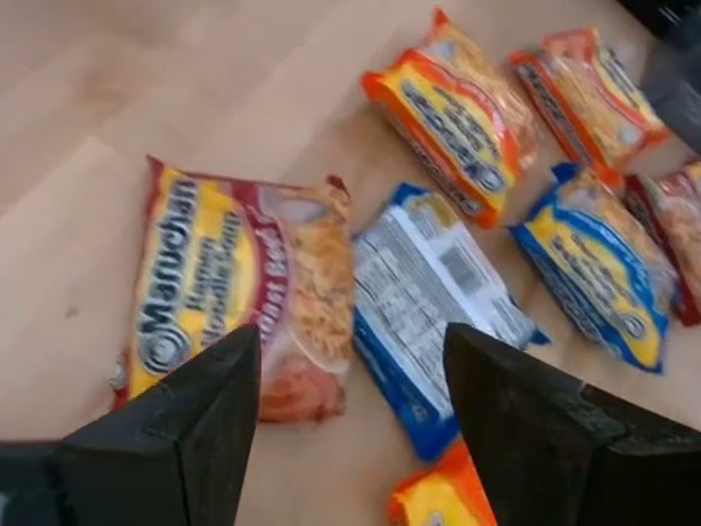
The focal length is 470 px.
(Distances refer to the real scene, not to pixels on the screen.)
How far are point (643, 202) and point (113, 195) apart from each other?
15.94 inches

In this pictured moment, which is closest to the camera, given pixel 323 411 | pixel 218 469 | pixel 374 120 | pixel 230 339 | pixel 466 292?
pixel 218 469

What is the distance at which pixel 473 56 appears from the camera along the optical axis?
1.166ft

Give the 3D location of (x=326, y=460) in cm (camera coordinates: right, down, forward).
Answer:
(-1.3, 10.2, 24.1)

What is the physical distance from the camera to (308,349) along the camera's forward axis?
0.214m

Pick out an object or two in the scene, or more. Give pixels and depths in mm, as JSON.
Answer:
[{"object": "red packet", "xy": [235, 292], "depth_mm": 210}]

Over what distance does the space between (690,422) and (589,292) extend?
0.151 m

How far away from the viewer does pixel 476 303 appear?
0.923 ft

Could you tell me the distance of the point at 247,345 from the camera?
9.0cm

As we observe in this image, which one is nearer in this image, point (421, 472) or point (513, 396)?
point (513, 396)

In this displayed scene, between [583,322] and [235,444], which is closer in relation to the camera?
[235,444]

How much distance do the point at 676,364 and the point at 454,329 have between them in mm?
382

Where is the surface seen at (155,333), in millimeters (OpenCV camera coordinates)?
(-82, 30, 192)

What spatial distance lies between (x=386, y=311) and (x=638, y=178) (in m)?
0.287

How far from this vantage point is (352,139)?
0.320 meters

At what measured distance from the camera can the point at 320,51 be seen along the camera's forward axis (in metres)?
0.334

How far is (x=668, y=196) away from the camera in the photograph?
407 mm

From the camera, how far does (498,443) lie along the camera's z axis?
83mm
